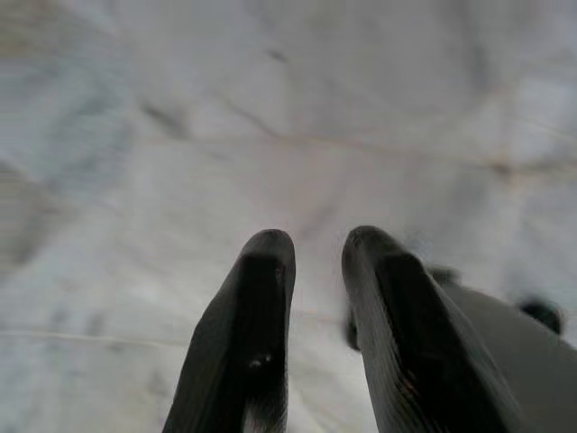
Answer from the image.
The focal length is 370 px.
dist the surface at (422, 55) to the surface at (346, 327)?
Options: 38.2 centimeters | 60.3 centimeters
60.3 centimeters

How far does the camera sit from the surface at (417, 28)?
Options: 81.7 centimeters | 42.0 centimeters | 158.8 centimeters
81.7 centimeters

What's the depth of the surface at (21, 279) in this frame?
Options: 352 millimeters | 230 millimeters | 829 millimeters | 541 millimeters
829 millimeters

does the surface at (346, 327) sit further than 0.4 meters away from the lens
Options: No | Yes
Yes

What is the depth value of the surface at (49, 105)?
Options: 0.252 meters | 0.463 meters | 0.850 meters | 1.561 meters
0.850 meters

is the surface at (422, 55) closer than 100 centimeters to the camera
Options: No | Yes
Yes

